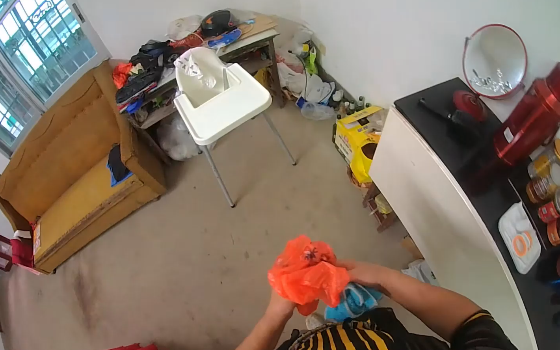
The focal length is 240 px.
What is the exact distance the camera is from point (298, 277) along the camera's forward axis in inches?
14.37

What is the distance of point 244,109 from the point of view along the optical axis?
98.8 centimetres

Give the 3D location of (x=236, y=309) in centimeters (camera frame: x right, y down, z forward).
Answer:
(-26.8, 78.2, 124.3)

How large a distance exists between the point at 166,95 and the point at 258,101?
78.2 centimetres

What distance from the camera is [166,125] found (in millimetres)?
1626

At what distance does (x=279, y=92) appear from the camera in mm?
1697

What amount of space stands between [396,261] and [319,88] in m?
1.373

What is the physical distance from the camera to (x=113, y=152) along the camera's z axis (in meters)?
1.429

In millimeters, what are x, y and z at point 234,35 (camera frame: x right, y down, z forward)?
(-293, -860, 1289)

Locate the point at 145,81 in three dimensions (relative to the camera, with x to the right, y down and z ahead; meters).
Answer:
(-0.807, -0.565, 1.205)

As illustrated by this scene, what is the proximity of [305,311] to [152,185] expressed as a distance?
1.373m

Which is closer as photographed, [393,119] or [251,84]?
[393,119]

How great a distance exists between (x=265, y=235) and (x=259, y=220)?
0.104 meters

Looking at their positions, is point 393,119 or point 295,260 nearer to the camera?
point 295,260

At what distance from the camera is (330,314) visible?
0.379 metres

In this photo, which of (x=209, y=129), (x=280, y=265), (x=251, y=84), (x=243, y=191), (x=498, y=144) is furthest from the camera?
(x=243, y=191)

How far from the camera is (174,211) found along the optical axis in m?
1.604

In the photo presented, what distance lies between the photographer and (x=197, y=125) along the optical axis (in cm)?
98.4

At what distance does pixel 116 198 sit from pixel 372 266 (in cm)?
159.7

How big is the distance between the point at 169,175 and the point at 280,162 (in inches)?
33.42

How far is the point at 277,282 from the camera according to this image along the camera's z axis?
0.361 meters

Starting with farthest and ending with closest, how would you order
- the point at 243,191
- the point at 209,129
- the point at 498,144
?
the point at 243,191 > the point at 209,129 > the point at 498,144

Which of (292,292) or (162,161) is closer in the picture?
(292,292)
